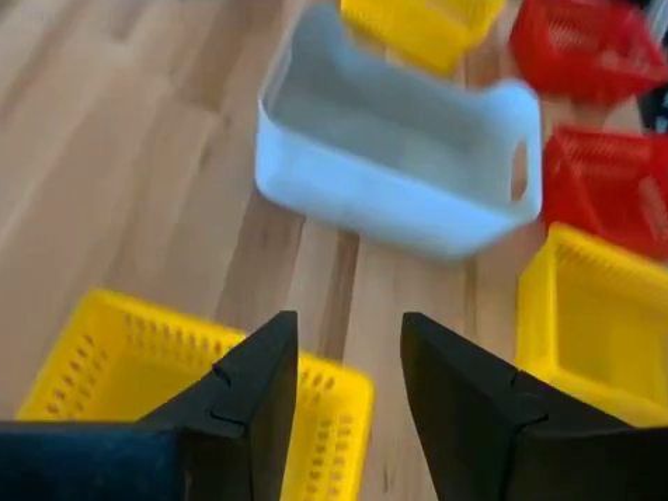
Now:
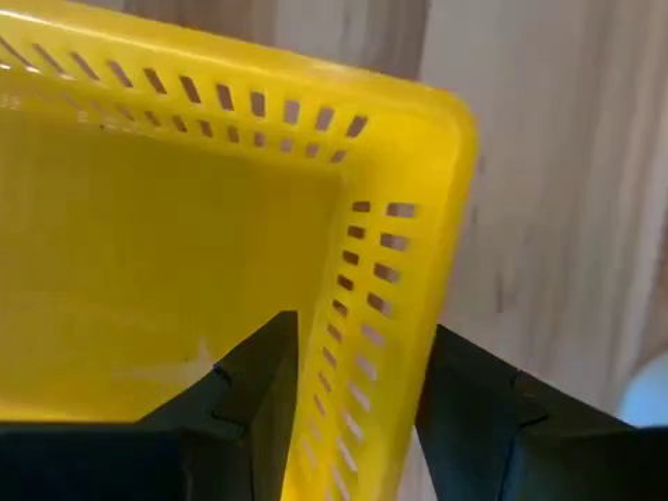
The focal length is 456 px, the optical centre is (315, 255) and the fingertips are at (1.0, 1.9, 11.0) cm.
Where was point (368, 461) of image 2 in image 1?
out of view
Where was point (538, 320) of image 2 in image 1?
[407, 498]
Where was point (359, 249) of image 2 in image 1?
[325, 442]
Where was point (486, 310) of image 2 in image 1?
[379, 490]
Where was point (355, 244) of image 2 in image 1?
[323, 441]
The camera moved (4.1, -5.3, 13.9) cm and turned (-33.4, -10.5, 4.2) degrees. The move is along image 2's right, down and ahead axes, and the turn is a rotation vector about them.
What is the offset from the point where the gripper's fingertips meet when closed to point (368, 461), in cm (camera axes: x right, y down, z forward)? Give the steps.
Match in image 1: out of view, so can't triangulate
Estimated depth ≈ 9.0 cm
Right of the camera = (x − centre x) × depth / focal length = (368 − 315) × 9.0 / 456 = 1.0 cm
Down from the camera = (y − centre y) × depth / focal length = (461 − 255) × 9.0 / 456 = 4.1 cm
Offset = (right, down, depth) − fingertips = (1.0, 4.1, 9.0) − (1.0, 1.9, 11.0) = (0.0, 2.2, -2.0) cm
Would closing now pinch that exact spot? maybe
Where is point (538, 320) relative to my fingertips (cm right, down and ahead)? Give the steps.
Match in image 1: (407, 498)
Lens distortion: small
With the camera's turn undone = (407, 498) rotated by (33.4, 10.5, -4.2) degrees = (491, 207)
Parallax in y = 207 − 320 = -113 px
Pixels from centre = 207 − 255 = -48 px
Depth = (focal length × move down − pixels from centre × move ahead) / parallax = (456 × (-5.3) − (-48) × 13.9) / (-113) = (-2416.8 − (-667.2)) / (-113) = -1749.6 / (-113) = 15.5 cm
Right of the camera = (x − centre x) × depth / focal length = (538 − 315) × 15.5 / 456 = 7.6 cm
Down from the camera = (y − centre y) × depth / focal length = (320 − 255) × 15.5 / 456 = 2.2 cm
Offset = (right, down, depth) − fingertips = (7.6, 2.2, 15.5) − (1.0, 1.9, 11.0) = (6.6, 0.3, 4.5) cm
Would closing now pinch that exact spot? no
